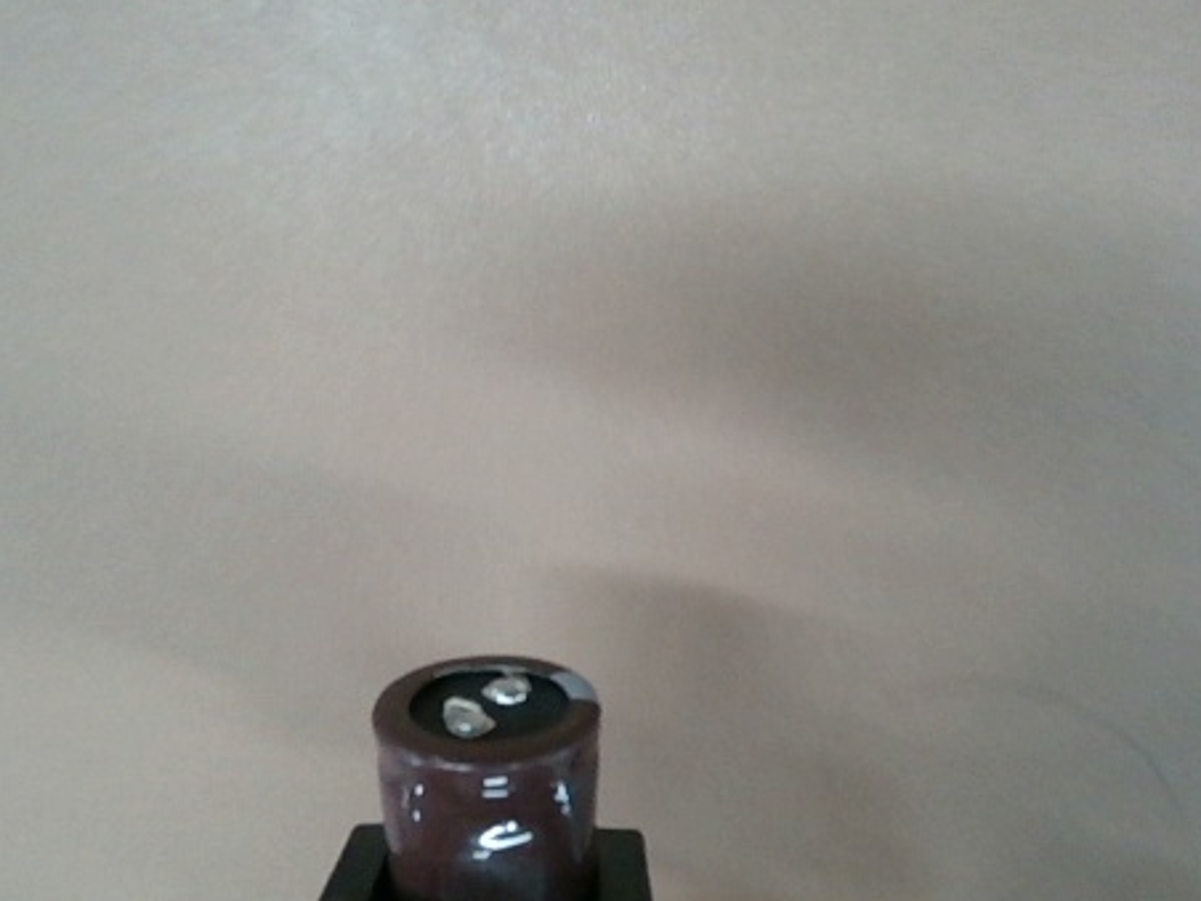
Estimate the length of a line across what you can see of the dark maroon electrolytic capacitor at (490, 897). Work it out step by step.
Real size: about 2.5 cm
Edge pixels: (399, 897), (593, 897)
Apparent size = 593 - 399 = 194 px
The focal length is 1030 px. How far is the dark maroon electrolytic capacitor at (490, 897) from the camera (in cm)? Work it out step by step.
Distance = focal length * real size / apparent size = 1030 * 2.5 / 194 = 13.3 cm
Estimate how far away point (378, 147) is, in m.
0.184
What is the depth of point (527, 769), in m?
0.125
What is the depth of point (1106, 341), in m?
0.175
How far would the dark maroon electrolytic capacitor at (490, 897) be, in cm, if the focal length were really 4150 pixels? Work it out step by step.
Distance = focal length * real size / apparent size = 4150 * 2.5 / 194 = 53.5 cm
